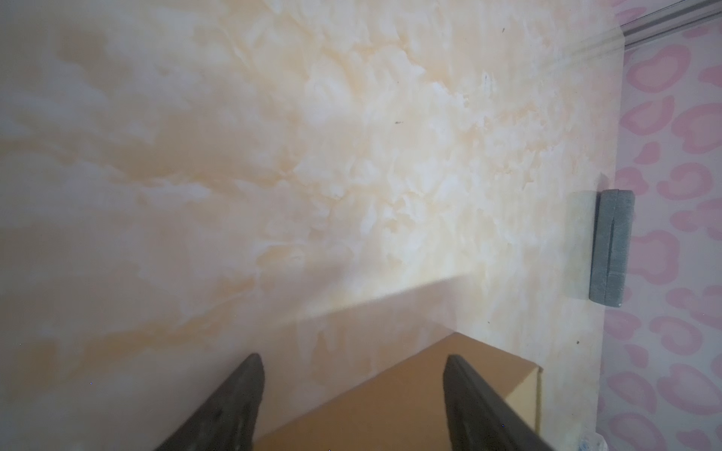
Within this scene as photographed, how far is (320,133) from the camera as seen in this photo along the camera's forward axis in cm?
10.9

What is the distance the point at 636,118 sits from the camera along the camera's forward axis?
1.545ft

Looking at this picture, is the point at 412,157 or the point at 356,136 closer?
the point at 356,136

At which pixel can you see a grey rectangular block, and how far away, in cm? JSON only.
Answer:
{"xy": [612, 250], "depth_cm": 36.8}

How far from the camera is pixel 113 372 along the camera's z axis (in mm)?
75

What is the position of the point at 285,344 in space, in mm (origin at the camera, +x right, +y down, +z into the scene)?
(-28, 47, 106)

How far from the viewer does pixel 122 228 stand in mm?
74

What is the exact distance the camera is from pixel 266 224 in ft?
0.322

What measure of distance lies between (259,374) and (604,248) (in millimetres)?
495

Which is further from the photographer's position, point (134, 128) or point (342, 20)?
point (342, 20)

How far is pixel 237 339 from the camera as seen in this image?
9.5 cm

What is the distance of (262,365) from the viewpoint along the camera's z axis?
0.319 ft

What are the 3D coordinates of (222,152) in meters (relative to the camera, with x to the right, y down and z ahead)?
(-0.045, -0.024, 0.088)

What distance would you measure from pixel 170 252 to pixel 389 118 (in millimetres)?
110

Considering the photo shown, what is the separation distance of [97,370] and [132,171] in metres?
0.055

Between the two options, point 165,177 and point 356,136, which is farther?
point 356,136

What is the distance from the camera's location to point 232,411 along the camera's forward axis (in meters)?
0.072
